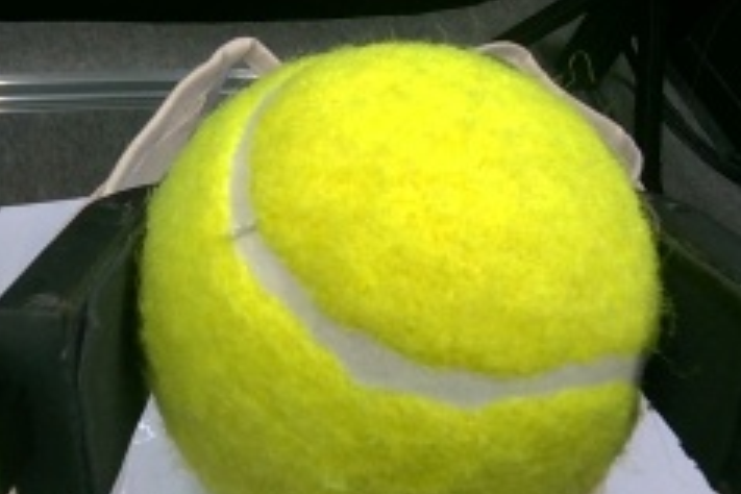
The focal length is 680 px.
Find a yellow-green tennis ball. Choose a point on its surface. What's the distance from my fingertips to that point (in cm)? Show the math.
Where the fingertips would meet: at (380, 229), depth ~ 11.2 cm
Yellow-green tennis ball: at (398, 273), depth ~ 6.6 cm
Ahead = object depth - fingertip depth = 6.6 - 11.2 = -4.6 cm
Right of the fingertips ~ -0.2 cm
Down from the fingertips ~ 0.2 cm
Total distance = sqrt(ahead**2 + right**2 + down**2) = sqrt((-4.6)**2 + (-0.2)**2 + 0.2**2) = 4.6 cm
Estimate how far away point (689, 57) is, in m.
1.460
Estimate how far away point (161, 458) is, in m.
0.336
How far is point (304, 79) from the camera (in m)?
0.082
